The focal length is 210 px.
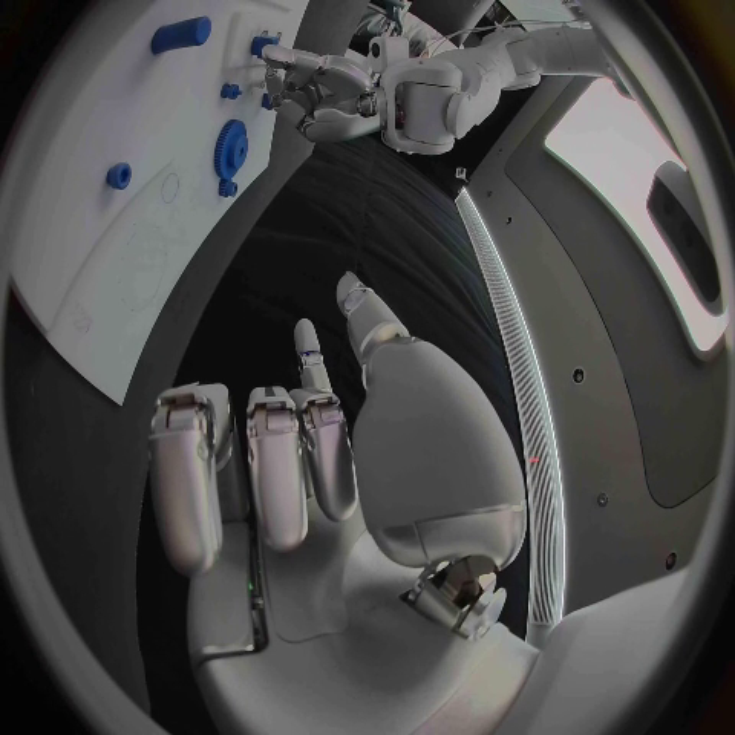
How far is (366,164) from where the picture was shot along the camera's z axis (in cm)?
143.1

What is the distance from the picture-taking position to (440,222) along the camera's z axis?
1.697m

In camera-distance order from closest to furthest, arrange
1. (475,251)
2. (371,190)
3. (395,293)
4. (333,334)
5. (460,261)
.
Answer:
(333,334), (395,293), (371,190), (460,261), (475,251)

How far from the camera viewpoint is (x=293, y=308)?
0.592 metres

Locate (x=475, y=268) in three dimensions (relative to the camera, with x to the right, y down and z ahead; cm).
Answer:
(108.0, -75.1, 170.8)

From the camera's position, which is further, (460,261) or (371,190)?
(460,261)

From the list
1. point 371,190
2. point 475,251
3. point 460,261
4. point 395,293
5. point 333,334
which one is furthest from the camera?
point 475,251

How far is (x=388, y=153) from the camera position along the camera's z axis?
1.941 metres

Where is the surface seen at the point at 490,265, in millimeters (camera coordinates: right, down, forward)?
(1242, -785, 1673)

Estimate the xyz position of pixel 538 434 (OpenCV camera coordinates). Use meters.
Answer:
(1.091, 0.332, 0.975)

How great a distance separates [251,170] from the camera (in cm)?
25.2

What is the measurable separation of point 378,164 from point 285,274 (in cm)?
165.7

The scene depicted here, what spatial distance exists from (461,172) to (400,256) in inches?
95.61

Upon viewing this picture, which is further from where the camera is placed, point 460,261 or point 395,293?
point 460,261

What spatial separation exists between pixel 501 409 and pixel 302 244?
4.192ft

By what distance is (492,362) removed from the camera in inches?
47.16

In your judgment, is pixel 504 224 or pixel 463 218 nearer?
pixel 504 224

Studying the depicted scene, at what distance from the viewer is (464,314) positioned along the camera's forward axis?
121.2cm

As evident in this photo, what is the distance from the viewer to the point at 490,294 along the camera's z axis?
161.7cm

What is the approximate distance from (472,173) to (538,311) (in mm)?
2191

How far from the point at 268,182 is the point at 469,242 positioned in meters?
2.294

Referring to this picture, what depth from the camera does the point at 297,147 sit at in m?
0.420

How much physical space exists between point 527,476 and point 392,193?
1861 millimetres
